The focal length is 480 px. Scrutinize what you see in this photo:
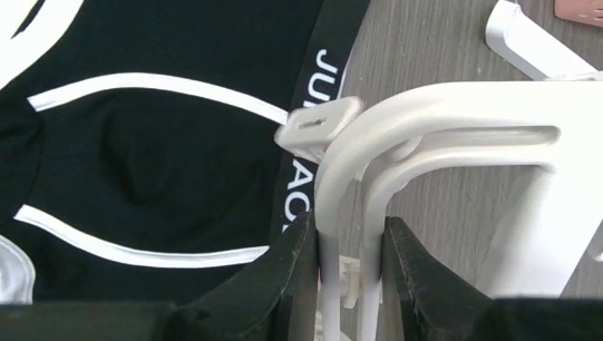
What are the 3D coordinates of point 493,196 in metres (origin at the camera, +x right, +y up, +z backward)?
(0.150, -0.020, -0.362)

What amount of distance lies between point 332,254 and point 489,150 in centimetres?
5.0

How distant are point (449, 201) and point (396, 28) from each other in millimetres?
134

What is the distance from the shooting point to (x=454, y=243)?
1.169 ft

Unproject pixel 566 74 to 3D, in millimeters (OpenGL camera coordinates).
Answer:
(205, 75, -350)

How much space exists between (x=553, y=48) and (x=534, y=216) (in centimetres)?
28.1

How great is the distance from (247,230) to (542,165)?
0.762 ft

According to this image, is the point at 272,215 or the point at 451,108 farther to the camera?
the point at 272,215

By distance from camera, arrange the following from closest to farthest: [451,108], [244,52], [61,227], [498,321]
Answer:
[498,321], [451,108], [61,227], [244,52]

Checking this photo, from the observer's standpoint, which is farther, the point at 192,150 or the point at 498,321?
the point at 192,150

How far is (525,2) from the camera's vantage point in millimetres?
364

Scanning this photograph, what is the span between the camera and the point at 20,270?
0.909ft

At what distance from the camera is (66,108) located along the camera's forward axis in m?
0.298

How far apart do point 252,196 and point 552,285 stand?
21.4 cm

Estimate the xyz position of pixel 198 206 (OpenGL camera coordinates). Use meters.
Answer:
(-0.064, -0.023, -0.315)

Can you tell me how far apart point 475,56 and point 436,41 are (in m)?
0.034

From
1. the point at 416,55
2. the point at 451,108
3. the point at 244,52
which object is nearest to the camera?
the point at 451,108

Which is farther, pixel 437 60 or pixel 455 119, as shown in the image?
pixel 437 60

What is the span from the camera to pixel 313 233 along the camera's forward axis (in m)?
0.132

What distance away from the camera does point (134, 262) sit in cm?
30.5

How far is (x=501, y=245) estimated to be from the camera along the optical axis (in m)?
0.136

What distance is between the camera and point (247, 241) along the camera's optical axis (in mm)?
319

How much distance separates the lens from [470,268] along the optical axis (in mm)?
360
